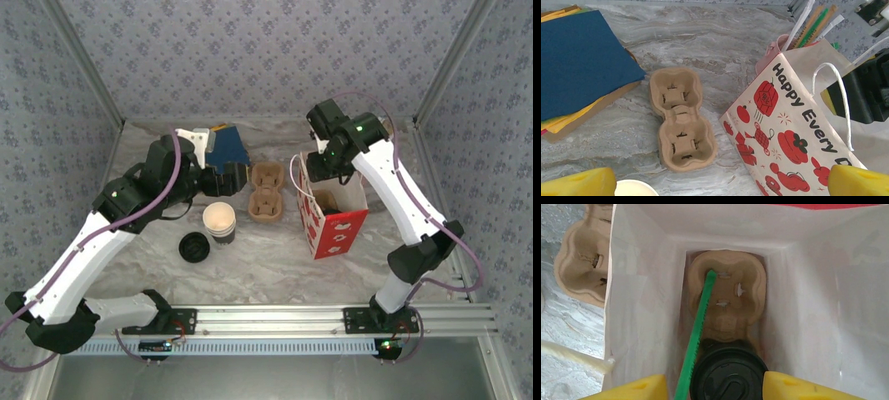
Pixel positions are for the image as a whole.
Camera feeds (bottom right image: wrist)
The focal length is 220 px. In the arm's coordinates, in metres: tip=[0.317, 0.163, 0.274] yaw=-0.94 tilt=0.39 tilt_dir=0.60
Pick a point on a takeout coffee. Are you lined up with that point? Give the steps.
Takeout coffee: pixel (729, 391)
Spot straight below the gripper: (711, 316)
Gap right in the image ≈ 0.016 m
Gap up in the image ≈ -0.066 m
Image right, in the arm's axes = (cos(yaw), sin(yaw)) = (cos(-0.94), sin(-0.94)) = (0.590, -0.808)
Image up, in the arm's axes = (-sin(yaw), cos(yaw)) = (0.808, 0.590)
Move = gap right × image right + gap up × image up = 0.016 × (0.590, -0.808) + (-0.066) × (0.808, 0.590) = (-0.044, -0.052) m
Target = tip + move = (0.317, 0.163) + (-0.044, -0.052) = (0.273, 0.111) m
Length of the move = √((-0.044)² + (-0.052)²) = 0.068 m
Lined up (within 0.02 m)? 0.068 ≥ 0.02, so no
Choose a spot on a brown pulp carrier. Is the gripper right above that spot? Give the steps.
Brown pulp carrier: pixel (729, 293)
Spot straight below the gripper: (711, 316)
Gap right in the image ≈ 0.027 m
Gap up in the image ≈ 0.032 m
Image right, in the arm's axes = (cos(yaw), sin(yaw)) = (cos(-0.94), sin(-0.94)) = (0.590, -0.808)
Image up, in the arm's axes = (-sin(yaw), cos(yaw)) = (0.808, 0.590)
Move = gap right × image right + gap up × image up = 0.027 × (0.590, -0.808) + 0.032 × (0.808, 0.590) = (0.042, -0.003) m
Target = tip + move = (0.317, 0.163) + (0.042, -0.003) = (0.359, 0.160) m
Length of the move = √(0.042² + (-0.003)²) = 0.042 m
Lined up (within 0.02 m)? 0.042 ≥ 0.02, so no
